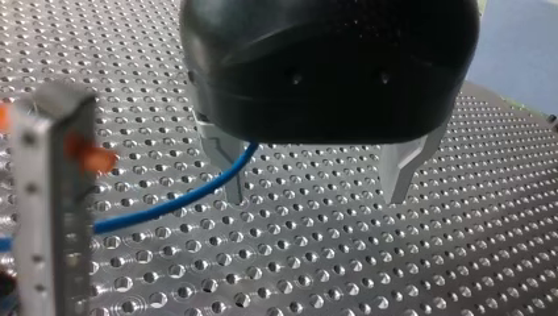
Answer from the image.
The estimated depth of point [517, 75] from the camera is 83 cm.
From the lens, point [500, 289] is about 29 cm away.
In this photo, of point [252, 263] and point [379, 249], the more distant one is point [379, 249].
